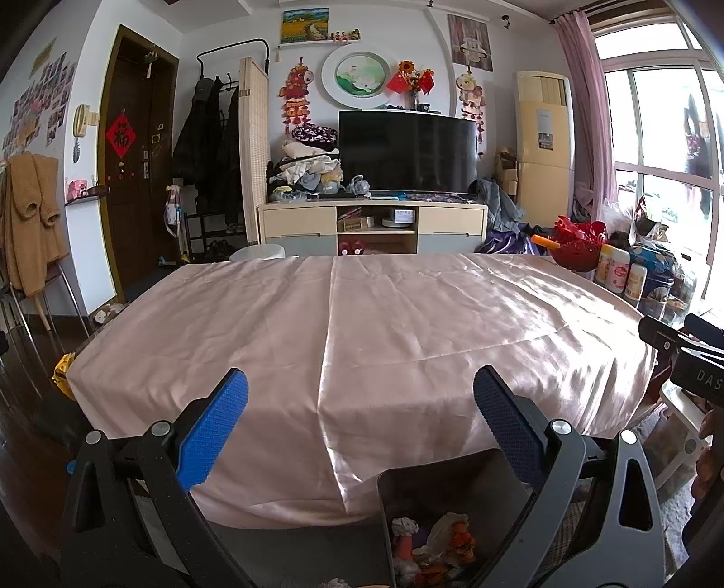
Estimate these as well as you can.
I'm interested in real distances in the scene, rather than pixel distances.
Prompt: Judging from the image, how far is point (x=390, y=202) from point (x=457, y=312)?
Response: About 1.383m

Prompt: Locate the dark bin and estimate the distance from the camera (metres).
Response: (x=434, y=493), 0.340m

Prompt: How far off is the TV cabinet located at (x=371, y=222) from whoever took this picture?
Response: About 1.800m

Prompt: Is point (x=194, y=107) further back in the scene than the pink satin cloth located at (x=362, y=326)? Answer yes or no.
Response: Yes

